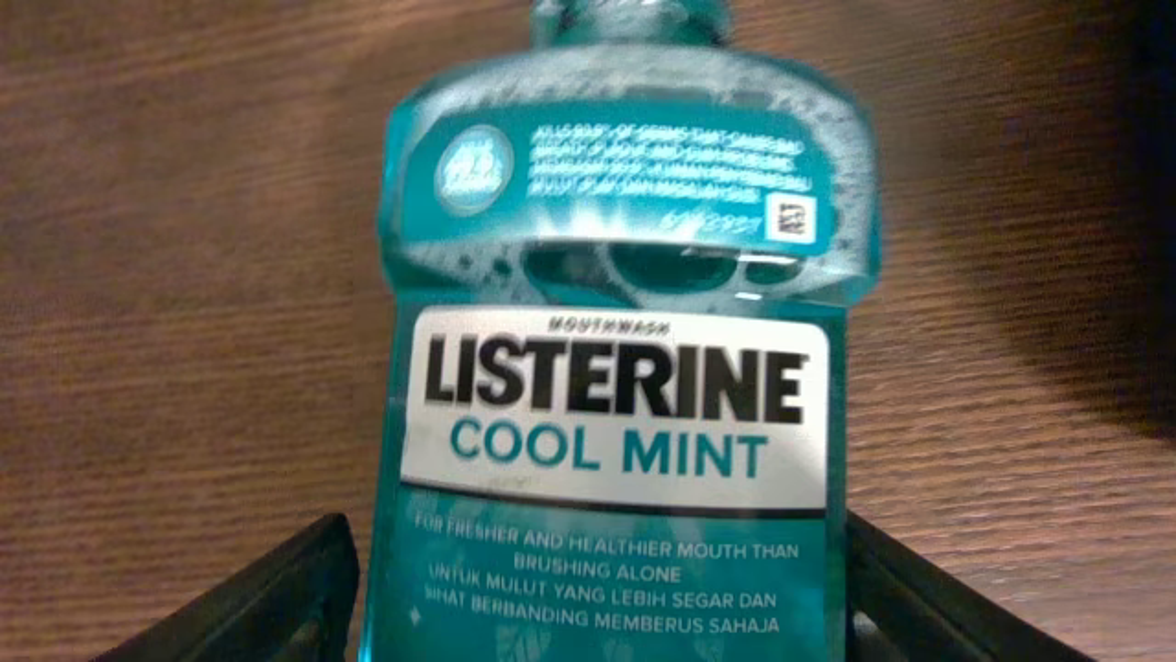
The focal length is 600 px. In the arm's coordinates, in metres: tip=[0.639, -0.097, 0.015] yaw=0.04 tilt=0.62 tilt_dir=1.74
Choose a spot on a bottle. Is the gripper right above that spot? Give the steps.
Bottle: at (631, 203)
Going straight down, the gripper lands at: (583, 543)
Offset right in the image ≈ 0.009 m
Offset up in the image ≈ 0.045 m
Image right, in the arm's axes = (cos(yaw), sin(yaw)) = (cos(0.04), sin(0.04)) = (0.999, 0.040)
Image up, in the arm's axes = (-sin(yaw), cos(yaw)) = (-0.040, 0.999)
Move = offset right × image right + offset up × image up = 0.009 × (0.999, 0.040) + 0.045 × (-0.040, 0.999) = (0.007, 0.045) m
Goal = tip + move = (0.639, -0.097) + (0.007, 0.045) = (0.646, -0.052) m
Length of the move = √(0.007² + 0.045²) = 0.046 m
Lined up (within 0.02 m)? 0.046 ≥ 0.02, so no
